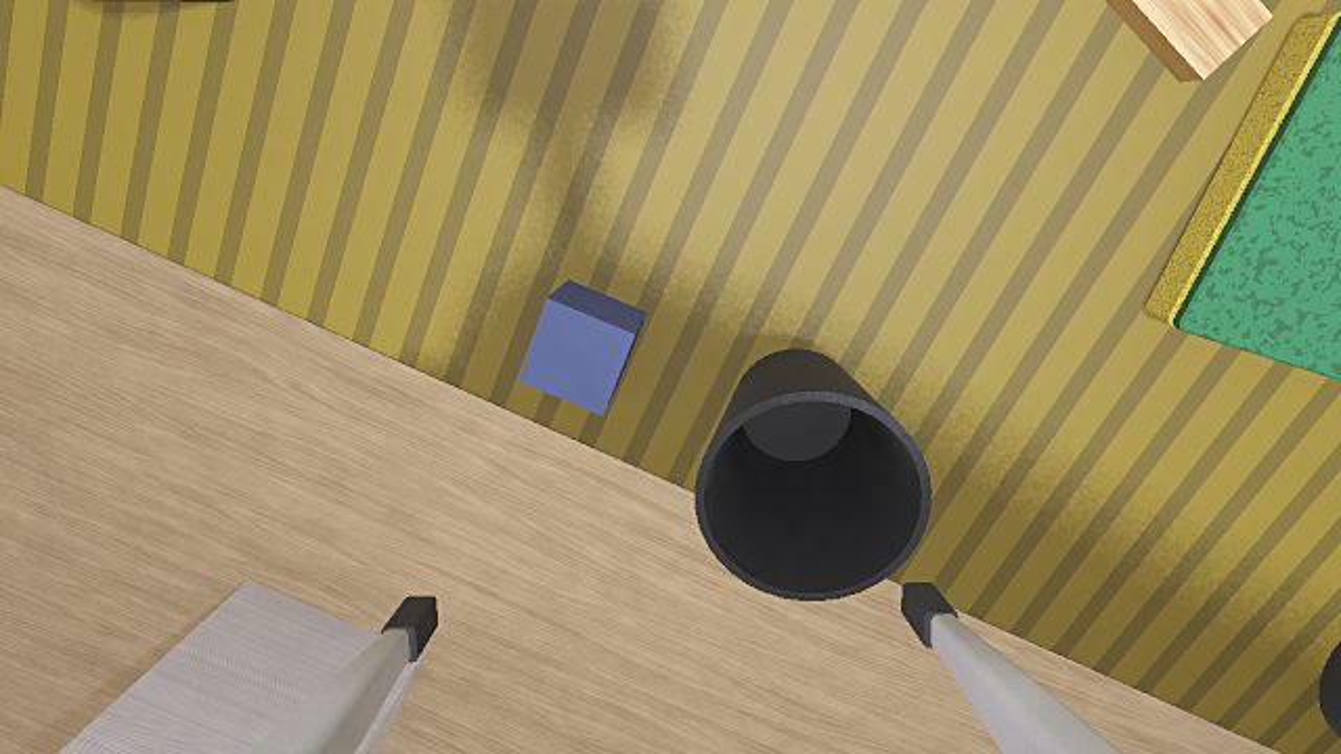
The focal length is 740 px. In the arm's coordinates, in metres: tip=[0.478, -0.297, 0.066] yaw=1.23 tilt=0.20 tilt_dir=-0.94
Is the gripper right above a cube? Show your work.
Cube: at (581, 346)
Spot straight below the gripper: (704, 385)
Error right in the image ≈ -0.042 m
Error up in the image ≈ 0.026 m
Image right, in the arm's axes = (cos(yaw), sin(yaw)) = (cos(1.23), sin(1.23)) = (0.334, 0.942)
Image up, in the arm's axes = (-sin(yaw), cos(yaw)) = (-0.942, 0.334)
Move = error right × image right + error up × image up = -0.042 × (0.334, 0.942) + 0.026 × (-0.942, 0.334) = (-0.039, -0.031) m
Target = tip + move = (0.478, -0.297) + (-0.039, -0.031) = (0.439, -0.328) m
Distance to move = √((-0.039)² + (-0.031)²) = 0.050 m
Lined up (within 0.02 m)? 0.050 ≥ 0.02, so no
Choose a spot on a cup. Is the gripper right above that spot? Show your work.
Cup: at (809, 482)
Spot straight below the gripper: (704, 385)
Error right in the image ≈ 0.042 m
Error up in the image ≈ -0.033 m
Image right, in the arm's axes = (cos(yaw), sin(yaw)) = (cos(1.23), sin(1.23)) = (0.334, 0.942)
Image up, in the arm's axes = (-sin(yaw), cos(yaw)) = (-0.942, 0.334)
Move = error right × image right + error up × image up = 0.042 × (0.334, 0.942) + (-0.033) × (-0.942, 0.334) = (0.045, 0.029) m
Target = tip + move = (0.478, -0.297) + (0.045, 0.029) = (0.523, -0.268) m
Distance to move = √(0.045² + 0.029²) = 0.054 m
Lined up (within 0.02 m)? 0.054 ≥ 0.02, so no
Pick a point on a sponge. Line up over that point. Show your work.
Sponge: at (1272, 220)
Spot straight below the gripper: (704, 385)
Error right in the image ≈ 0.186 m
Error up in the image ≈ 0.067 m
Image right, in the arm's axes = (cos(yaw), sin(yaw)) = (cos(1.23), sin(1.23)) = (0.334, 0.942)
Image up, in the arm's axes = (-sin(yaw), cos(yaw)) = (-0.942, 0.334)
Move = error right × image right + error up × image up = 0.186 × (0.334, 0.942) + 0.067 × (-0.942, 0.334) = (-0.001, 0.198) m
Target = tip + move = (0.478, -0.297) + (-0.001, 0.198) = (0.477, -0.099) m
Distance to move = √((-0.001)² + 0.198²) = 0.198 m
Lined up before the move (within 0.02 m)? 0.198 ≥ 0.02, so no
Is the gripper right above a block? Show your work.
Block: at (1193, 30)
Spot straight below the gripper: (704, 385)
Error right in the image ≈ 0.158 m
Error up in the image ≈ 0.126 m
Image right, in the arm's axes = (cos(yaw), sin(yaw)) = (cos(1.23), sin(1.23)) = (0.334, 0.942)
Image up, in the arm's axes = (-sin(yaw), cos(yaw)) = (-0.942, 0.334)
Move = error right × image right + error up × image up = 0.158 × (0.334, 0.942) + 0.126 × (-0.942, 0.334) = (-0.066, 0.191) m
Target = tip + move = (0.478, -0.297) + (-0.066, 0.191) = (0.412, -0.106) m
Distance to move = √((-0.066)² + 0.191²) = 0.202 m
Lined up (within 0.02 m)? 0.202 ≥ 0.02, so no
